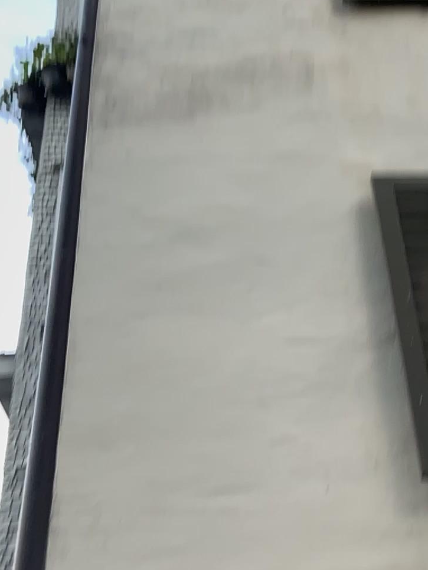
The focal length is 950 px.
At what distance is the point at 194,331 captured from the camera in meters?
3.52

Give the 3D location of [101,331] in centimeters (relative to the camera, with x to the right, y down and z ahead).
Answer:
(-42, 17, 358)

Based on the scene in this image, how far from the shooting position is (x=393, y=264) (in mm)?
3599

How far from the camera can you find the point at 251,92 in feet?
14.1

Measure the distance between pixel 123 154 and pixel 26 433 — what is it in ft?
4.32

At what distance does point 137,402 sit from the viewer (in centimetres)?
336

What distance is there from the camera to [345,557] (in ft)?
9.50

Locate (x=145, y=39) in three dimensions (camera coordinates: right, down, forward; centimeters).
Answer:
(-31, -114, 464)

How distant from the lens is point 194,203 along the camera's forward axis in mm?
3925

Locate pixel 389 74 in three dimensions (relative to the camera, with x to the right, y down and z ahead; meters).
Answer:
(0.79, -0.94, 4.32)

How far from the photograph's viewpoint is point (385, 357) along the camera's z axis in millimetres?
3367

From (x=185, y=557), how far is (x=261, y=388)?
26.6 inches

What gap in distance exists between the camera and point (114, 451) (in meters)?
3.25

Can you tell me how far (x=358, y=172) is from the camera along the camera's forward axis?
3.93m
